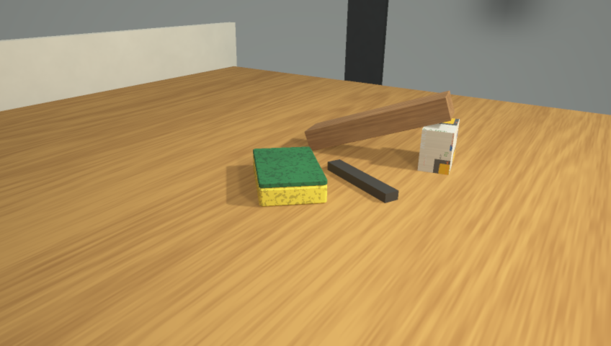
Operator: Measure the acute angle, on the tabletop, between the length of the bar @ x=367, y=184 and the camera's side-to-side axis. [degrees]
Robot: 59 degrees
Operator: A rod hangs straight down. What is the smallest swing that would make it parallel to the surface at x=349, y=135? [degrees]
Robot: 0 degrees
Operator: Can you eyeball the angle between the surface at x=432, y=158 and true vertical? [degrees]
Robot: 0 degrees
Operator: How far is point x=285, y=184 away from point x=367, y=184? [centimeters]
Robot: 9.5 cm
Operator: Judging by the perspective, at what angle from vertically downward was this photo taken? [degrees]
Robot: 68 degrees
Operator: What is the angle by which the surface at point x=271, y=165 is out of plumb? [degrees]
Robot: 90 degrees
